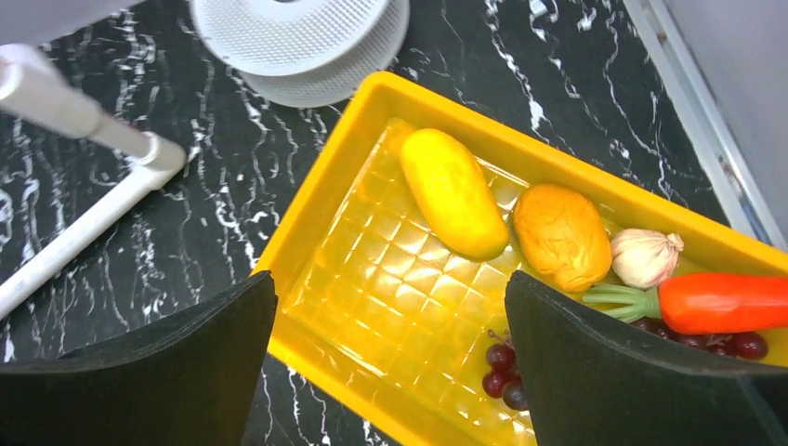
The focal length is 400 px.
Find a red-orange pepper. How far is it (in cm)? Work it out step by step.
Pixel: (720, 302)
Opposite edges: (684, 275), (684, 334)
Apparent size = 334 - 275 = 59 px
True size ≈ 4.0 cm
Depth = focal length × true size / apparent size = 400 × 4.0 / 59 = 27.1 cm
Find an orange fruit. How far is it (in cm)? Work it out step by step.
Pixel: (562, 234)
Opposite edges: (540, 184), (584, 290)
Apparent size = √((584 - 540)² + (290 - 184)²) = 115 px
True size ≈ 8.7 cm
Depth = focal length × true size / apparent size = 400 × 8.7 / 115 = 30.3 cm
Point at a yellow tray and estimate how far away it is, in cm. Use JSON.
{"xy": [371, 270], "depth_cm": 37.5}
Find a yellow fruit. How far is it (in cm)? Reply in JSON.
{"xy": [453, 190], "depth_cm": 31.8}
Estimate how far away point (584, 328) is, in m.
0.090
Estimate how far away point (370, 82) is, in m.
0.338
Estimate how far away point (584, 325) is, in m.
0.091
